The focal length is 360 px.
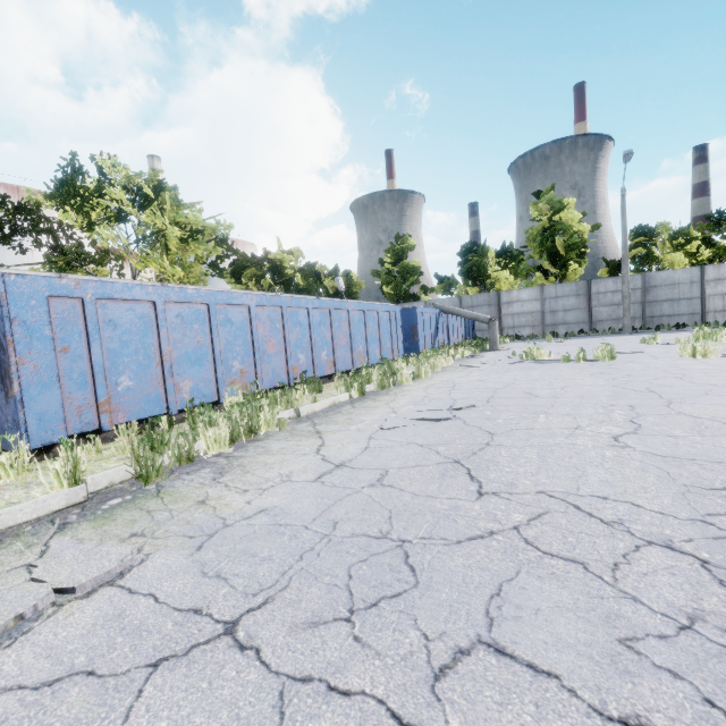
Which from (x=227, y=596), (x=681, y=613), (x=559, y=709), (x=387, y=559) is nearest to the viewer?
(x=559, y=709)

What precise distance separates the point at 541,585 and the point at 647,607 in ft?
1.31

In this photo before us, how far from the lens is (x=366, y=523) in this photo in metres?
2.41

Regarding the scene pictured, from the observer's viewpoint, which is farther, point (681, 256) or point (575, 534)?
point (681, 256)

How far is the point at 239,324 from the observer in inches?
287

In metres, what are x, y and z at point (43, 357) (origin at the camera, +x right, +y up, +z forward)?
(-3.95, 0.06, 4.49)

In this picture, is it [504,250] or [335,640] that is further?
[504,250]

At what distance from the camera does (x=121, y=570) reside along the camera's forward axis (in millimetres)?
2092

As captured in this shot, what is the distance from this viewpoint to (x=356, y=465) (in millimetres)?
3504

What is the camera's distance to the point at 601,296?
2427 centimetres

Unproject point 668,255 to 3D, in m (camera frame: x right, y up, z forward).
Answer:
(21.16, 7.42, 25.12)

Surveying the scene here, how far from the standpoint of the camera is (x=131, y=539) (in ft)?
8.07

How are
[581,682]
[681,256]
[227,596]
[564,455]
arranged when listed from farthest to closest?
[681,256], [564,455], [227,596], [581,682]

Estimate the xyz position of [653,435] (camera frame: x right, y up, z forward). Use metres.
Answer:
(2.94, -0.73, 3.67)

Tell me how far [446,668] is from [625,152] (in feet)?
88.4

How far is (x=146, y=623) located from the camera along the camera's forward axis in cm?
168

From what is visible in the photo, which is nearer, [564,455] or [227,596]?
[227,596]

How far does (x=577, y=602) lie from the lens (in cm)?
159

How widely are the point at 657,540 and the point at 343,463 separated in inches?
95.4

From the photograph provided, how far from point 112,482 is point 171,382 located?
8.75ft

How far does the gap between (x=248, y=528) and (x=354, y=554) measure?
831 millimetres

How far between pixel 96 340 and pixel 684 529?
20.9 ft

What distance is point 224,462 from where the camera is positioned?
394cm
